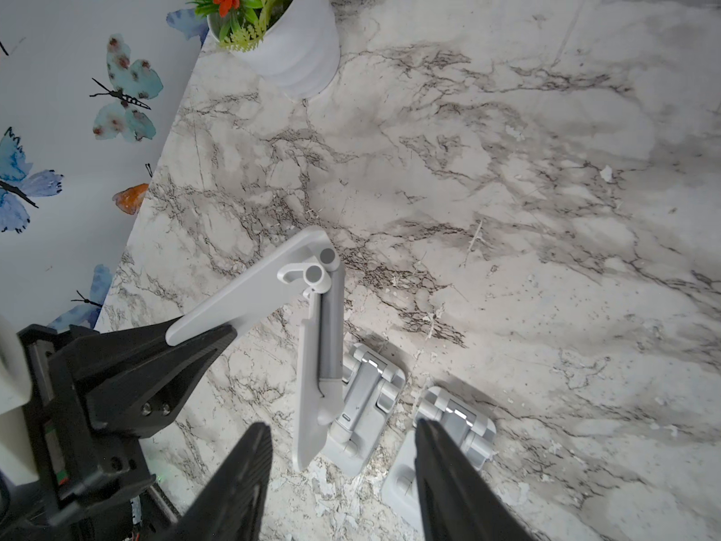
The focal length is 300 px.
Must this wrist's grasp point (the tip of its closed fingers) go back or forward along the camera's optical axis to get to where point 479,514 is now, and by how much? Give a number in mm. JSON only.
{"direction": "back", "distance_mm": 30}

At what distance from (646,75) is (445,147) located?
0.17 metres

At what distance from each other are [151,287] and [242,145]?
0.26 metres

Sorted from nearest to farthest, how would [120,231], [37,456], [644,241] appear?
1. [37,456]
2. [644,241]
3. [120,231]

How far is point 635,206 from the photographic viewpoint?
0.902 ft

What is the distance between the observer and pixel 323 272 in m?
0.15

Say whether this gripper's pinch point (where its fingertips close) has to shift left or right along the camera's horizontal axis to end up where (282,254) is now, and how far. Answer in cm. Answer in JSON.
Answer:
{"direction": "left", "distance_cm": 3.2}

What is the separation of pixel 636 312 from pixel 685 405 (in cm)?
6.9

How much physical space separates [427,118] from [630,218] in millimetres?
204

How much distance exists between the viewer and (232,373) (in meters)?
0.39

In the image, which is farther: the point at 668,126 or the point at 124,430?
the point at 668,126

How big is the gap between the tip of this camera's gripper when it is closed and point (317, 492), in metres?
0.31

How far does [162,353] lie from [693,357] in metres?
0.37

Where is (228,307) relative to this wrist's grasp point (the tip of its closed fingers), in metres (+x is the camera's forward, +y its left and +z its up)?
(0.066, 0.066, 0.031)

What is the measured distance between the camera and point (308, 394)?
140mm

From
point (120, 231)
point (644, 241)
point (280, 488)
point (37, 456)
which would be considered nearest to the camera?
point (37, 456)

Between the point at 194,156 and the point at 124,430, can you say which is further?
the point at 194,156

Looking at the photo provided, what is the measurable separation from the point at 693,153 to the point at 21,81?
0.75m

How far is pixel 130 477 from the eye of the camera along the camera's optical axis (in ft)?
0.44

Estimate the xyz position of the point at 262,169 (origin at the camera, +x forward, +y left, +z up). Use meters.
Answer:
(0.416, 0.139, 0.133)

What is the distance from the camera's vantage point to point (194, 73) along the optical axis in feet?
1.60

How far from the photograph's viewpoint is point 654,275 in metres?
0.27

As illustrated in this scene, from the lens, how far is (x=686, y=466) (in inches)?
9.71

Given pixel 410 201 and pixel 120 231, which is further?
pixel 120 231

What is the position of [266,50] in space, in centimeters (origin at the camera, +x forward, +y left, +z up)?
(29.0, 9.4, 20.2)

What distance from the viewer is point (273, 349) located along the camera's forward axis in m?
0.38

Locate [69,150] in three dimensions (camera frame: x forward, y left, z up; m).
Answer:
(0.442, 0.465, 0.177)
